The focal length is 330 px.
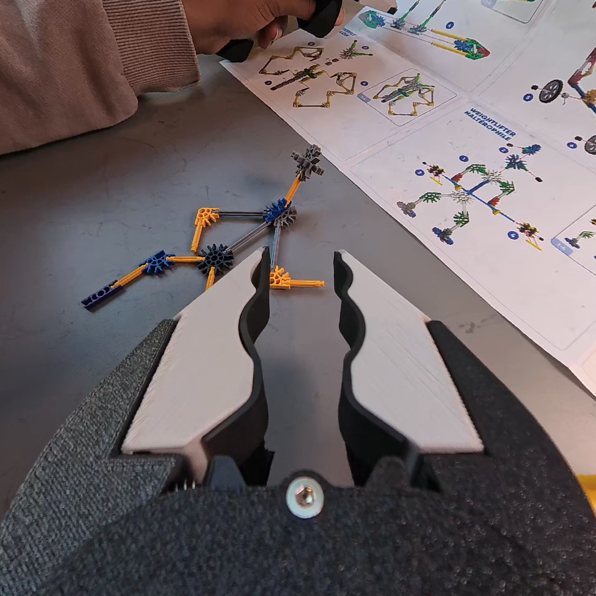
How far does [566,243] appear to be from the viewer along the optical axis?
0.665ft

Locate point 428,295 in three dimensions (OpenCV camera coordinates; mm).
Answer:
(78, -2, 191)

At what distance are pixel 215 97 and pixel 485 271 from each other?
26.6 cm

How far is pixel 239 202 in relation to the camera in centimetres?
23.1

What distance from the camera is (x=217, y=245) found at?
215mm

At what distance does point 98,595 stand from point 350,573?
0.107 feet

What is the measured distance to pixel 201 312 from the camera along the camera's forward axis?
0.324ft

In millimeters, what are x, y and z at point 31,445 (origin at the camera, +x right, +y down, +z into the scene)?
(-129, 71, 165)

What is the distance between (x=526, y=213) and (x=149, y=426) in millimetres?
250

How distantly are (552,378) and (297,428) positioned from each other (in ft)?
0.438

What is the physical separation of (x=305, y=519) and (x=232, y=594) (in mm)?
14

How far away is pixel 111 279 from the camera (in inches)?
8.13

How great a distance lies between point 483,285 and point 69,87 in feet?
1.059

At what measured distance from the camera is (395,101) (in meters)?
0.275

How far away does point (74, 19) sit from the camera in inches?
8.77

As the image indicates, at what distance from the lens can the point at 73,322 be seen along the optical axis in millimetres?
194

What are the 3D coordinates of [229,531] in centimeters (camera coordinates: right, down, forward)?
(-1.0, 3.4, 4.9)

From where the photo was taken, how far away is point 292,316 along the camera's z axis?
0.623 feet
